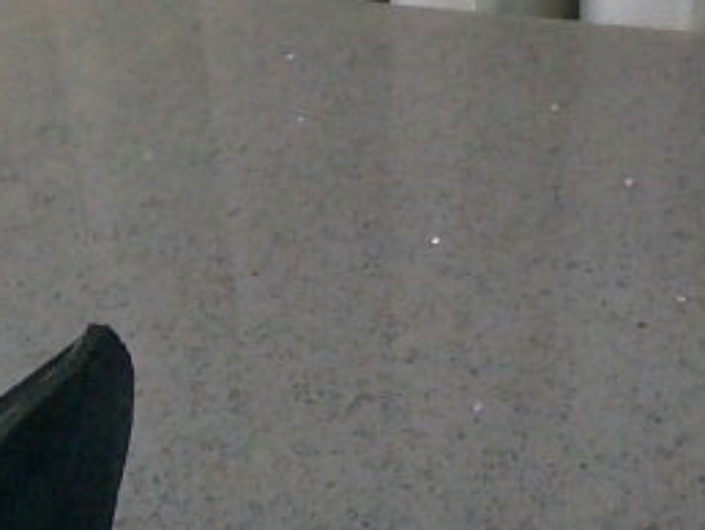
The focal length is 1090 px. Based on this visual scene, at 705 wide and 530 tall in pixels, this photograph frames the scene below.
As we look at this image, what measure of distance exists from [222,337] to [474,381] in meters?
0.106

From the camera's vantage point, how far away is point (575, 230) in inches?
20.02

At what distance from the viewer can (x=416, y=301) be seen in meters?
0.472

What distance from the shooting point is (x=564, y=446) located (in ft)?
1.321

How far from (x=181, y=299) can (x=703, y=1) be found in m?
0.389

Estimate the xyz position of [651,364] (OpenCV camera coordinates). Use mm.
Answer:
(120, 40, 433)

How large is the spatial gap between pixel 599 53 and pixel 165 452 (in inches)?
15.11

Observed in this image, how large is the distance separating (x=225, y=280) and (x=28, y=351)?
0.085 m

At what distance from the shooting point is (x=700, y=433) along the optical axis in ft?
1.323

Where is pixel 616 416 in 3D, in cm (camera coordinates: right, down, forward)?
(10.0, 5.7, 41.3)

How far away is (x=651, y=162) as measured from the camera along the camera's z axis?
0.552 m

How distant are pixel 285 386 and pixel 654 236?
0.618ft

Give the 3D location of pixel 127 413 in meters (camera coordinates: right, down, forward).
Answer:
(-0.021, 0.013, 0.106)

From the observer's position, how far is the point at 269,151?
0.578 meters

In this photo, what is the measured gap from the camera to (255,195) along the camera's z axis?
0.545 metres

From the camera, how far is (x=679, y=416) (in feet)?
1.350

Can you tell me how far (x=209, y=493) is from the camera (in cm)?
39.6

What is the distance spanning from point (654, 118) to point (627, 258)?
13.3 cm
